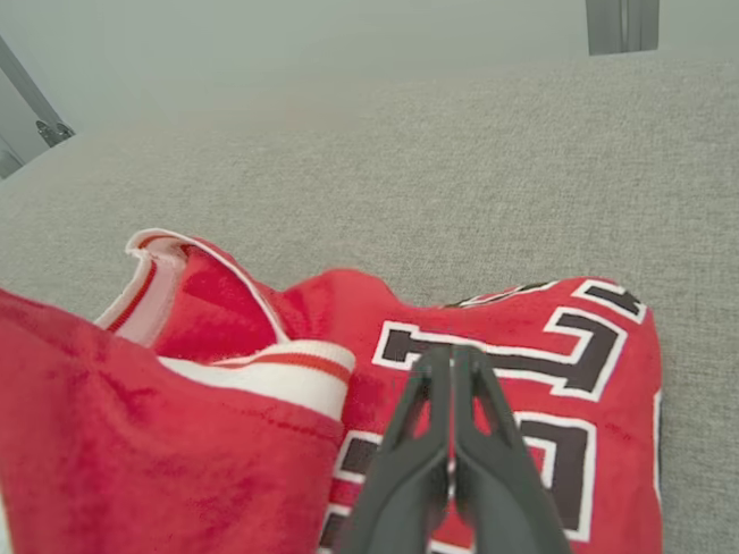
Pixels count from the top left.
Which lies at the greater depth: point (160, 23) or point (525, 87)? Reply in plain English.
point (160, 23)

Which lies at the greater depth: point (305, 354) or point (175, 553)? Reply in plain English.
point (305, 354)

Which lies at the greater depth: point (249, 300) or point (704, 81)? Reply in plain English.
point (704, 81)

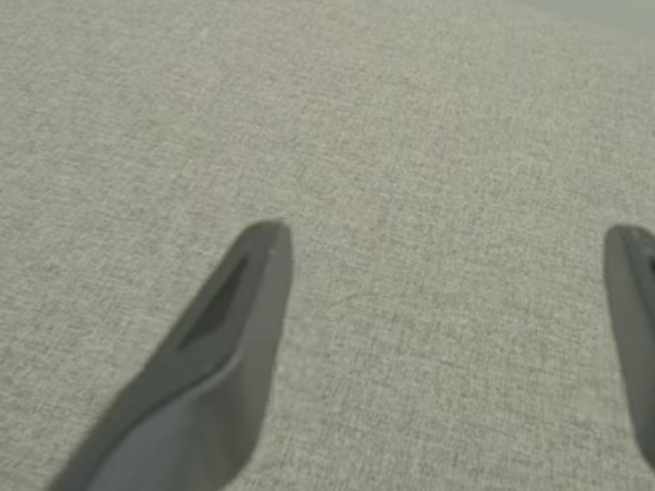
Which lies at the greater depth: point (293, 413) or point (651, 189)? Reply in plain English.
point (651, 189)

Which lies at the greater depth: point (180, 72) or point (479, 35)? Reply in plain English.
point (479, 35)

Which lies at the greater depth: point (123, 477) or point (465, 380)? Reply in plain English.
point (465, 380)

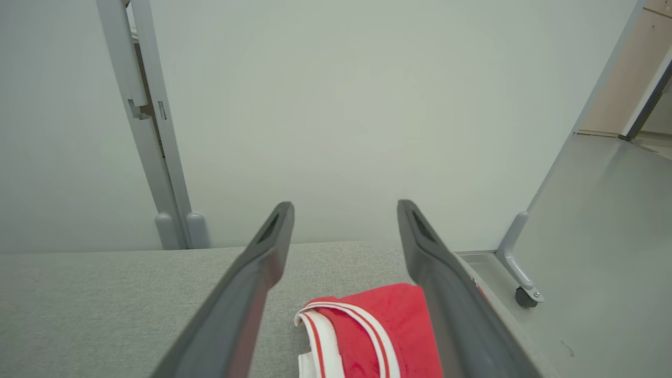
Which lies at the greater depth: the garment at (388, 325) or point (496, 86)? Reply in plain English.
point (496, 86)

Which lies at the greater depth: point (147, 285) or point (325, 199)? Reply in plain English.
point (325, 199)

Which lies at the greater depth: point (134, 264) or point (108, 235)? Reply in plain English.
point (108, 235)

